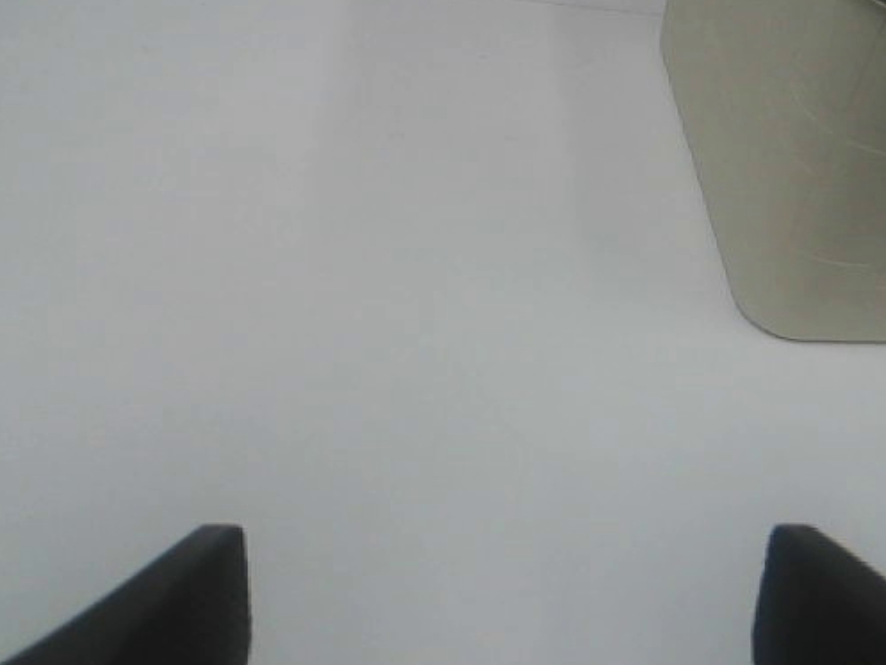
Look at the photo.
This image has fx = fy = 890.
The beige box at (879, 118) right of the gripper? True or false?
true
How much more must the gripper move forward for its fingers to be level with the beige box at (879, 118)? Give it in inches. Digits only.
10.0
